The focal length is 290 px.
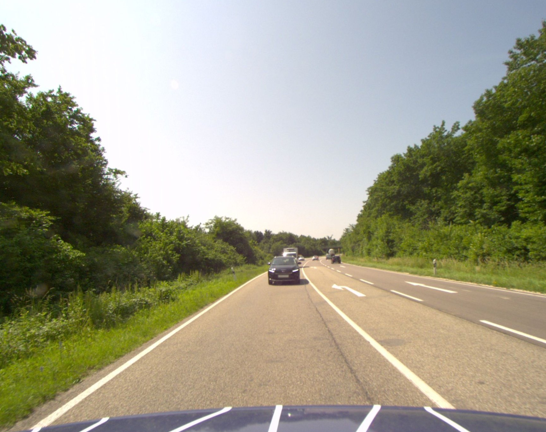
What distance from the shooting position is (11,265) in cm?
833

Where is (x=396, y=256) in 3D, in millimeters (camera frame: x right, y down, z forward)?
(16562, 5460, 37794)

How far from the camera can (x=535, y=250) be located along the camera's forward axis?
15394mm

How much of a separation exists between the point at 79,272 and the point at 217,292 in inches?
222

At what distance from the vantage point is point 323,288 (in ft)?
48.5

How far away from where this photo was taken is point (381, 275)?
68.8ft

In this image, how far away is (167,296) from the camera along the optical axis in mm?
11372

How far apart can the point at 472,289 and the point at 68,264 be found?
1627 centimetres

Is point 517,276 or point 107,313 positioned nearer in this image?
point 107,313

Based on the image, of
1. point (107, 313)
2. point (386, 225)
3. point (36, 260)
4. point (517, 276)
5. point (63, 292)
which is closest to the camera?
point (107, 313)

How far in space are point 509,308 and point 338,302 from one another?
16.3 feet

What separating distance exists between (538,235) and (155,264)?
21.3 meters

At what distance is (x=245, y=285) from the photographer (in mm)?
17930

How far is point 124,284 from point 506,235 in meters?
23.1

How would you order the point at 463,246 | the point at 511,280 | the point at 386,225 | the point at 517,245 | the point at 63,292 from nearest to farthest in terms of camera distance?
the point at 63,292, the point at 511,280, the point at 517,245, the point at 463,246, the point at 386,225

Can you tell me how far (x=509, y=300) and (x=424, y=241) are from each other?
25.2m

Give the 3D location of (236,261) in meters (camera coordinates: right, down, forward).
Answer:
(-4.99, 6.39, 39.58)

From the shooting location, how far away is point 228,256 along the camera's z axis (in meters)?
40.8

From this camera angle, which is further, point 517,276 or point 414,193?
point 414,193

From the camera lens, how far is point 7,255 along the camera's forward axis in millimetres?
8114

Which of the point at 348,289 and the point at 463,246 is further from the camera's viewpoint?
the point at 463,246

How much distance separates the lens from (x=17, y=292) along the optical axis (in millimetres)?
8491

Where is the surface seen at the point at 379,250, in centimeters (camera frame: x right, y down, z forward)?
(1602, 534, 4278)
